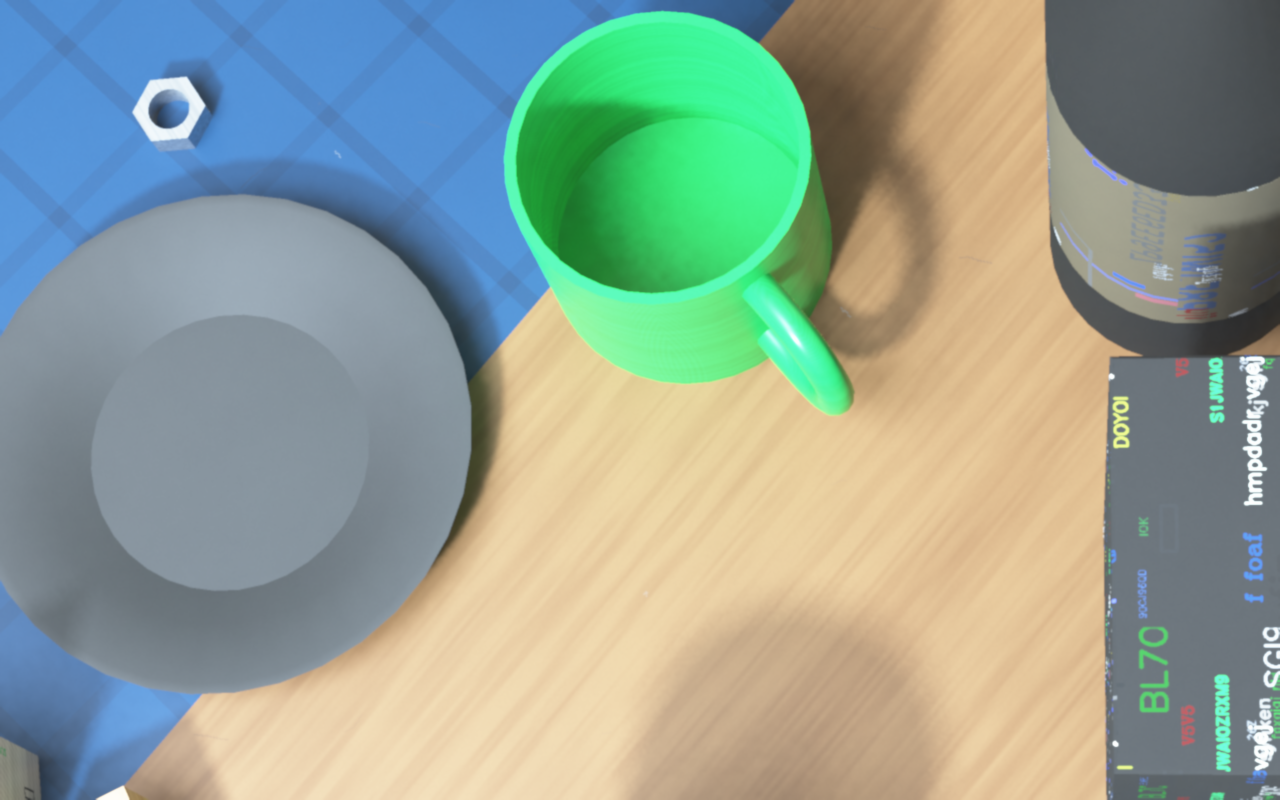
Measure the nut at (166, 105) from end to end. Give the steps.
Real size: about 2.5 cm
Opposite edges: (150, 81), (195, 148)
Size in the image = sqrt((195 - 150)^2 + (148 - 81)^2) = 81 px
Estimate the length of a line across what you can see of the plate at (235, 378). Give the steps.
Real size: about 14.7 cm
Opposite edges: (235, 195), (235, 692)
Size in the image = 692 - 195 = 497 px
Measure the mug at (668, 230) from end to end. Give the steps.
Real size: about 8.2 cm
Opposite edges: (537, 260), (823, 195)
Size in the image = sqrt((823 - 537)^2 + (260 - 195)^2) = 293 px
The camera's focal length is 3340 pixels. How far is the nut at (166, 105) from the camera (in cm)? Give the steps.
Depth = focal length * real size / size in the image = 3340 * 2.5 / 81 = 103.1 cm
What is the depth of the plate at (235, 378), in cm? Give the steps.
Depth = focal length * real size / size in the image = 3340 * 14.7 / 497 = 98.8 cm
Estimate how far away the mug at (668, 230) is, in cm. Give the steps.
Depth = focal length * real size / size in the image = 3340 * 8.2 / 293 = 93.5 cm
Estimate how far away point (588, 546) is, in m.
0.958
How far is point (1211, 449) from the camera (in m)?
0.765
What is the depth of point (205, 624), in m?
0.956
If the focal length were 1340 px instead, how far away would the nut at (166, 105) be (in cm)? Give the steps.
Depth = focal length * real size / size in the image = 1340 * 2.5 / 81 = 41.4 cm
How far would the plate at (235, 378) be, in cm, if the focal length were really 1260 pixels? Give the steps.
Depth = focal length * real size / size in the image = 1260 * 14.7 / 497 = 37.3 cm
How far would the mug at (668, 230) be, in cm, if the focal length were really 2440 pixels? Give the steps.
Depth = focal length * real size / size in the image = 2440 * 8.2 / 293 = 68.3 cm
